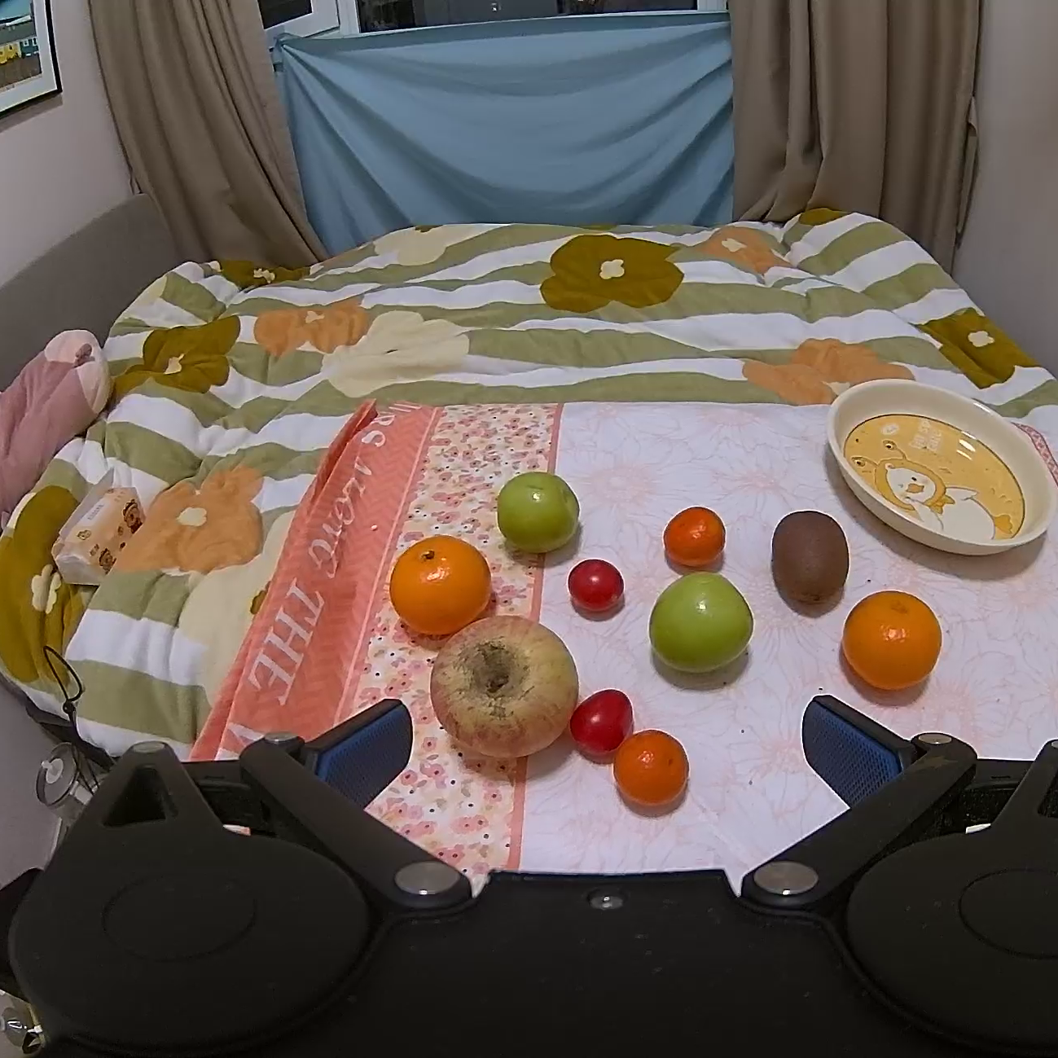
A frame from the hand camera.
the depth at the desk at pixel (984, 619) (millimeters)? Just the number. 353
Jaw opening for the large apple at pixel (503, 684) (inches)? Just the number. 2.8
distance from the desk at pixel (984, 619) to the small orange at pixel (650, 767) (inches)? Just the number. 10.0
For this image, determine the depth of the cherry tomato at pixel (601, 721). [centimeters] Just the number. 29.9
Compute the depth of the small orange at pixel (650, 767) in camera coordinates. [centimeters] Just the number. 27.6
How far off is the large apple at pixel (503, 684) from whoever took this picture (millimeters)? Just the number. 281
